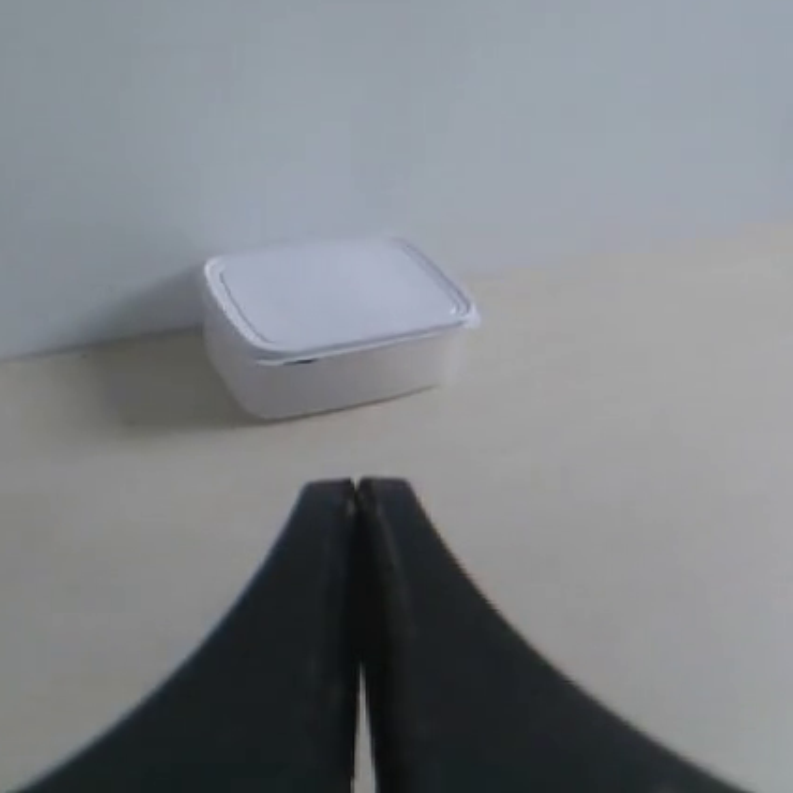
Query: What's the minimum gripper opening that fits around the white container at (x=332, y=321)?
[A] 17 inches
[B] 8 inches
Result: [B] 8 inches
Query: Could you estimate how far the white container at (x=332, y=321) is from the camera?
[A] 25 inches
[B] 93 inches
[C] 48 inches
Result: [A] 25 inches
